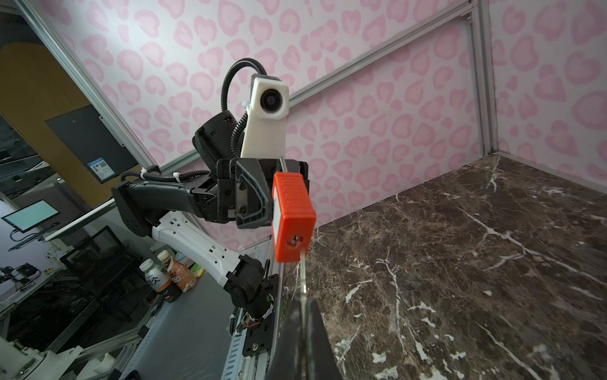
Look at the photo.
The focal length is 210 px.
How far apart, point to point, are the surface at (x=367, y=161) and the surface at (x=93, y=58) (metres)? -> My estimate is 0.852 m.
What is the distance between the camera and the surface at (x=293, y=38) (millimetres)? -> I'd say 589 mm.
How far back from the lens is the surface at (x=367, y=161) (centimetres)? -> It's 72.8 cm away.
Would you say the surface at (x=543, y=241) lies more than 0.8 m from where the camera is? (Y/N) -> N
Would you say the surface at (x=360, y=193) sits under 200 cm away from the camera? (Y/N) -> Y
